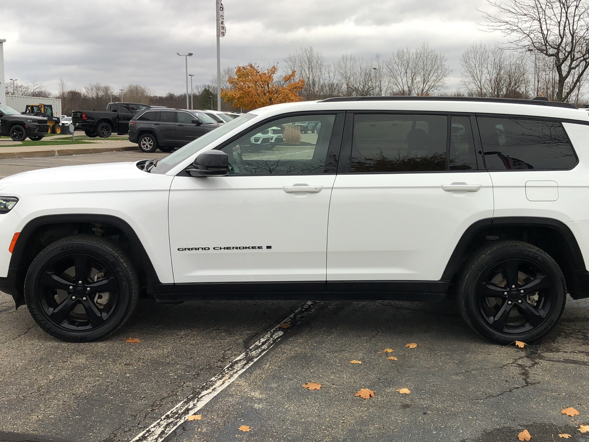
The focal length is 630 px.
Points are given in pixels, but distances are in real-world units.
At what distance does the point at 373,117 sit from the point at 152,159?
2.08 m

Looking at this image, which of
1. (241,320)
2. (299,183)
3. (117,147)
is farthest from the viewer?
(117,147)

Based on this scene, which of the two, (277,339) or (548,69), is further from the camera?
(548,69)

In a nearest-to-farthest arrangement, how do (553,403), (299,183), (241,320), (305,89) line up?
(553,403) → (299,183) → (241,320) → (305,89)

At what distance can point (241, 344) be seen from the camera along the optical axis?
4712 millimetres

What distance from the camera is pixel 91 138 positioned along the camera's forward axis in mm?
34275

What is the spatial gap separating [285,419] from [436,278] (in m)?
1.69

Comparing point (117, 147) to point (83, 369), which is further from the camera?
point (117, 147)

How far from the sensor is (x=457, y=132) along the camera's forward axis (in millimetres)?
4619

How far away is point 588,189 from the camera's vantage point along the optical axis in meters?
4.52

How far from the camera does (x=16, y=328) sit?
505 cm

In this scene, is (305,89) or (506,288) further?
(305,89)

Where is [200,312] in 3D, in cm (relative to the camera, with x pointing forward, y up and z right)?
(551, -80, -82)

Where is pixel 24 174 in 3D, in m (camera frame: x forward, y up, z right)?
(4.93, 0.36, -2.08)

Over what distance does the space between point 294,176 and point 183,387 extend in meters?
1.64

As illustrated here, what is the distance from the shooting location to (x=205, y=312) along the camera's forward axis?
5.51 metres

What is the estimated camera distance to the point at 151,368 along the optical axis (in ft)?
14.0

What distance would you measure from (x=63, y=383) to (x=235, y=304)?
2029mm

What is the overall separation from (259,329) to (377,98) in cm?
203

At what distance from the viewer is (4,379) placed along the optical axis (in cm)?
407

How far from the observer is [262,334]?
16.2ft

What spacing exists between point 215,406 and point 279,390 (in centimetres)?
43

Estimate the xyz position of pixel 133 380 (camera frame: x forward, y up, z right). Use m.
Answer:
(4.07, -1.02, -1.03)
